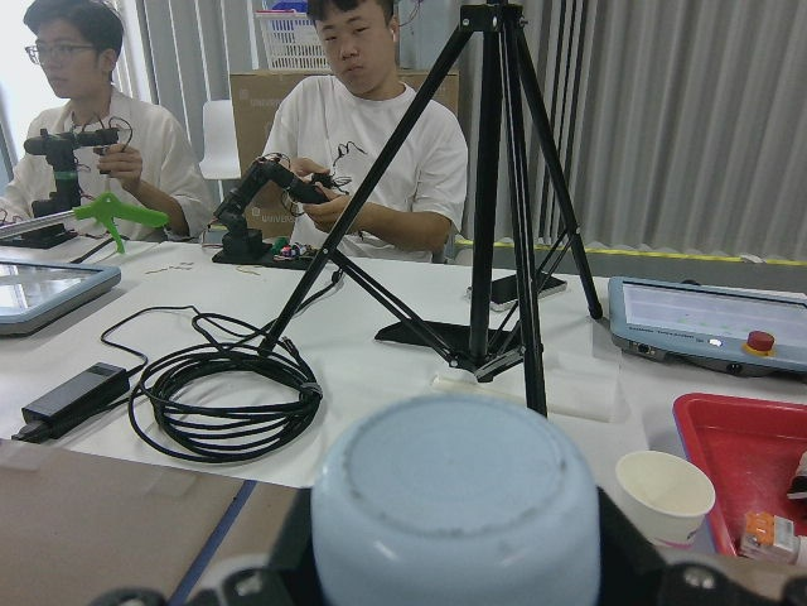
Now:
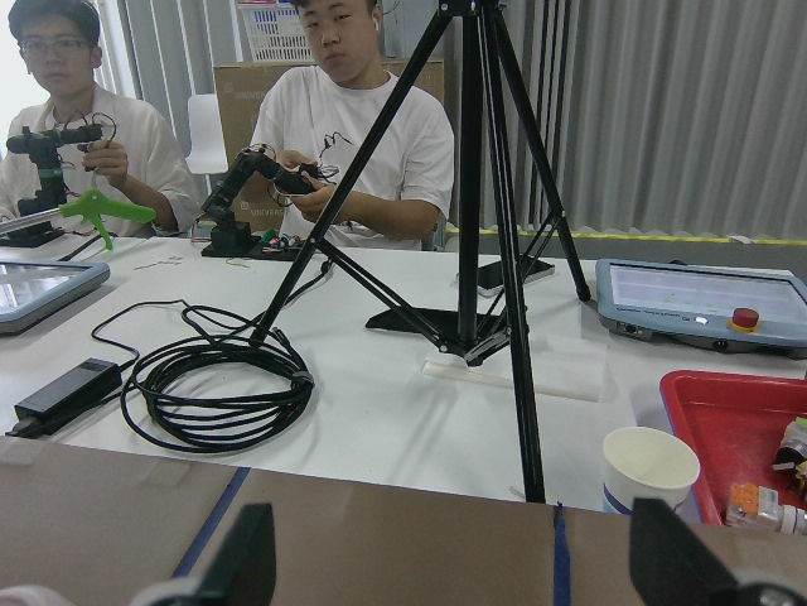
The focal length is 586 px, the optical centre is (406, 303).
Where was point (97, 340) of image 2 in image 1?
[106, 344]
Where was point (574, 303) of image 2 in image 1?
[585, 321]
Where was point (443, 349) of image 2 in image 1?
[453, 364]
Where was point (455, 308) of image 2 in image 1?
[467, 322]
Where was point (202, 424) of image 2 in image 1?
[209, 433]
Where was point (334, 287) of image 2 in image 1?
[344, 297]
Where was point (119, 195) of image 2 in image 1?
[131, 198]
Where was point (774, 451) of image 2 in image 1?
[790, 479]
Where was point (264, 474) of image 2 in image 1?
[270, 487]
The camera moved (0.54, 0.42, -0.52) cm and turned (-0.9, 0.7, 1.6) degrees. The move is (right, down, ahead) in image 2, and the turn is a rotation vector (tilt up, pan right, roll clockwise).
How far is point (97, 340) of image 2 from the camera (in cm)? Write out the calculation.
In image 1: (106, 344)
Lens distortion: small
With the camera's turn undone = (106, 344) rotated by (0.9, -0.7, -1.6) degrees = (98, 343)
Disparity in y = 343 - 340 = 3 px, too small to triangulate
Estimated depth ≈ 81.8 cm
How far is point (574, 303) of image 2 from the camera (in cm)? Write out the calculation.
In image 1: (585, 321)
Lens distortion: small
With the camera's turn undone = (585, 321) rotated by (0.9, -0.7, -1.6) degrees = (577, 307)
Disparity in y = 307 - 303 = 4 px, too small to triangulate
Estimated depth ≈ 88.8 cm
